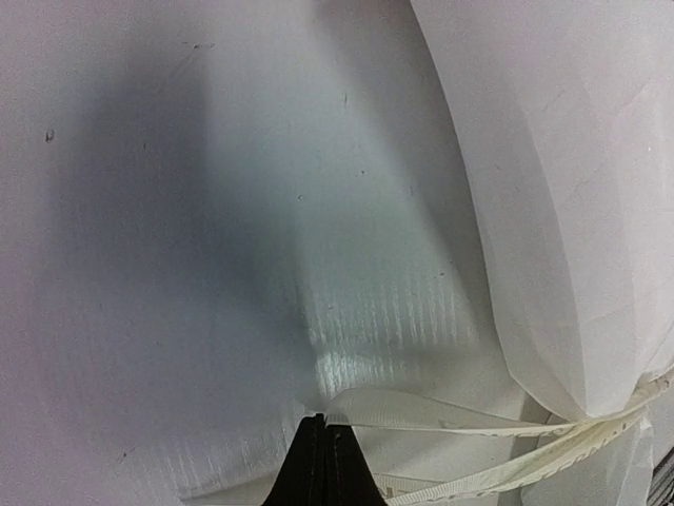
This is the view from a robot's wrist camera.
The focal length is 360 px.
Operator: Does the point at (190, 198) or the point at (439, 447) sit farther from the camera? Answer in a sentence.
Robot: It would be the point at (439, 447).
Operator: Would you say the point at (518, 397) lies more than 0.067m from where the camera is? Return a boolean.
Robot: true
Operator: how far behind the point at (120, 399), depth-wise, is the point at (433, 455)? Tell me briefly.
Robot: Estimated 0.029m.
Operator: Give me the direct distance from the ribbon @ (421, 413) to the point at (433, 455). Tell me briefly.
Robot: About 0.023m apart.
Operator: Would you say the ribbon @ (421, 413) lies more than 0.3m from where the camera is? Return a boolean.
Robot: false
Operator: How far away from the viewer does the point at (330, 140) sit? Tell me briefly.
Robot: Depth: 0.123m.
